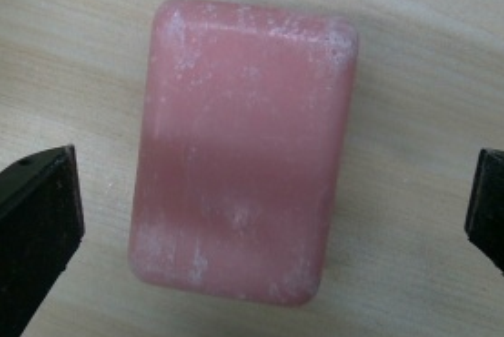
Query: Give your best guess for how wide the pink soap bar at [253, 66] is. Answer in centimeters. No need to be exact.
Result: The pink soap bar at [253, 66]: about 5 cm.
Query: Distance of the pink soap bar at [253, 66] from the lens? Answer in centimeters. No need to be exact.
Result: It's roughly 10 cm from the lens.
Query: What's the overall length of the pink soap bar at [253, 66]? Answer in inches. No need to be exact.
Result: Roughly 3 in.
